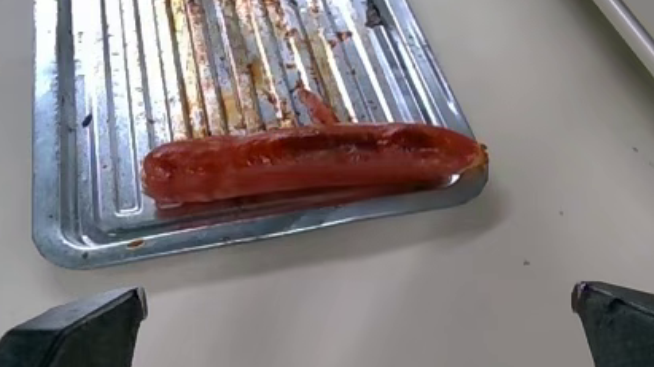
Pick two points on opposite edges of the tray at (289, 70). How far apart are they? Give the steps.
Actual size: about 15.1 cm
Opposite edges: (35, 70), (438, 70)
Size in the image = 438 - 35 = 403 px
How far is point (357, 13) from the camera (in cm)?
27.4
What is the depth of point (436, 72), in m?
0.25
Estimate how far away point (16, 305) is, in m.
0.18
